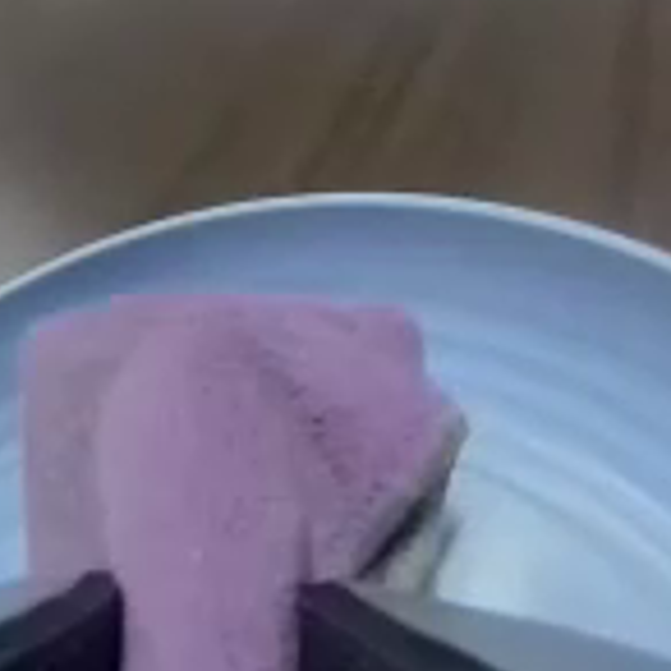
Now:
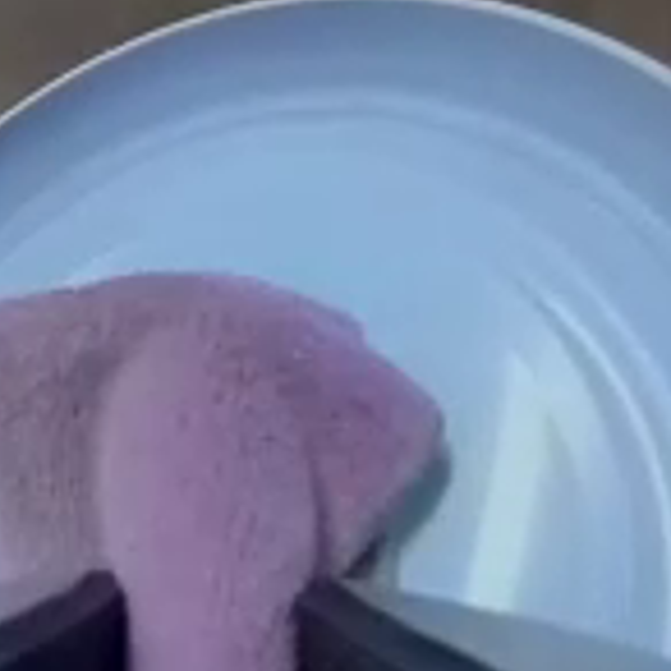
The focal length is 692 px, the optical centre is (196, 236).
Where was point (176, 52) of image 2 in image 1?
[252, 217]
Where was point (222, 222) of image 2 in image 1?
hidden
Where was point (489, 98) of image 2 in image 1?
[635, 347]
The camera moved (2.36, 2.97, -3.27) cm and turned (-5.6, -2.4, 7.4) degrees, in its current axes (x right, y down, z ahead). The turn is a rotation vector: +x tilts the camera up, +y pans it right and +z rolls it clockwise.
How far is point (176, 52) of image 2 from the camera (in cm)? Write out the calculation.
Same point in image 1: (252, 217)
Lens distortion: small
With the camera's turn undone = (252, 217) rotated by (5.6, 2.4, -7.4) degrees = (274, 140)
Parallax in x = 274 − 176 = 98 px
Pixels from centre = 274 − 196 = 78 px
Depth = (focal length × move right − pixels from centre × move ahead) / parallax = (692 × 2.36 − 78 × (-3.27)) / 98 = (1633.12 − (-255.06)) / 98 = 1888.18 / 98 = 19.3 cm
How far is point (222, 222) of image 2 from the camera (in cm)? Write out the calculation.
Same point in image 1: hidden, so can't triangulate
Estimated depth ≈ 18.3 cm
